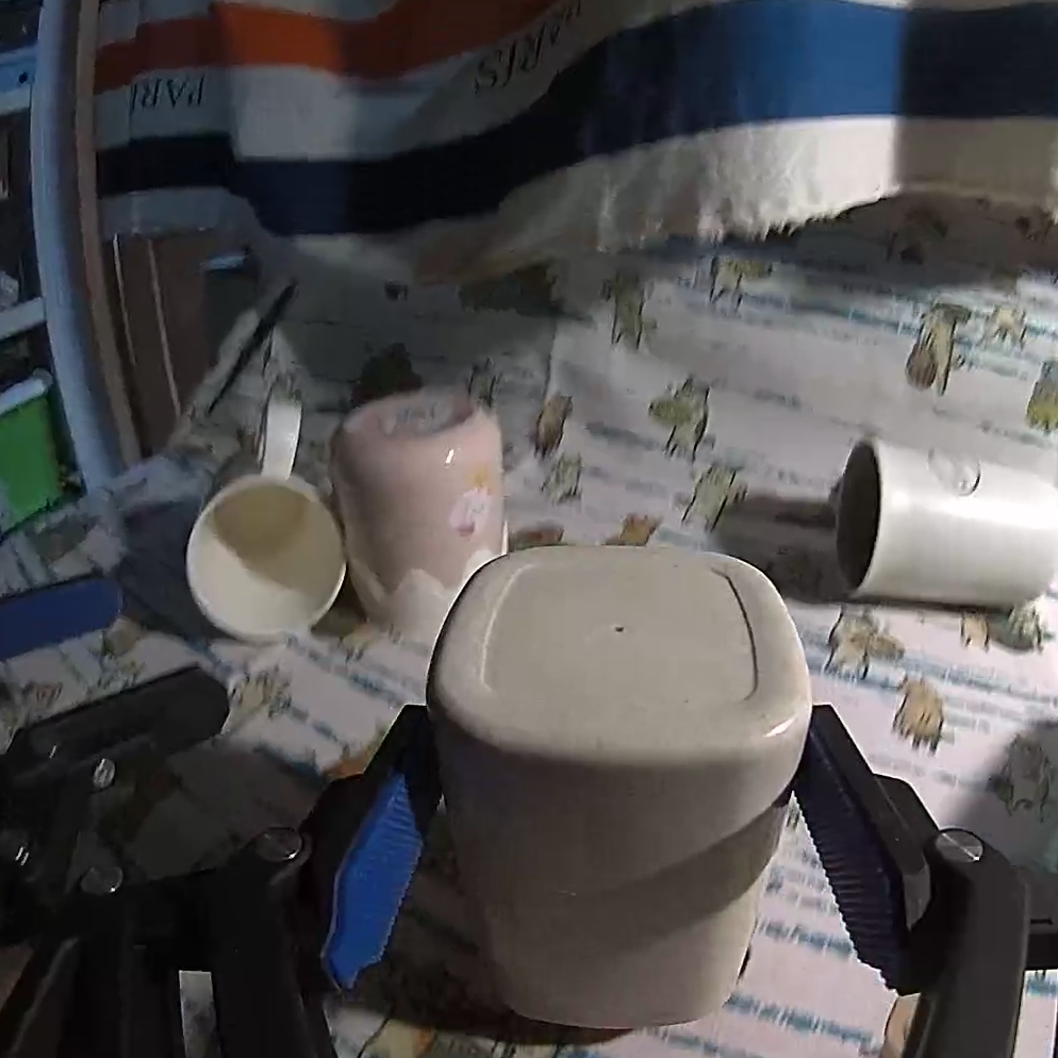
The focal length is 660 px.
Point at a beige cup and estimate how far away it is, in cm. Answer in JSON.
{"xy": [414, 463], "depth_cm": 26.1}
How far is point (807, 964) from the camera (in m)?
0.164
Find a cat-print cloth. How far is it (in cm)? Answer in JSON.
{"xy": [692, 400], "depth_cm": 41.3}
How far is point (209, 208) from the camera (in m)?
0.533
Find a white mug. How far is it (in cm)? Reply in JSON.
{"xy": [266, 554], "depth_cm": 32.2}
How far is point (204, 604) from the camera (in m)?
0.258
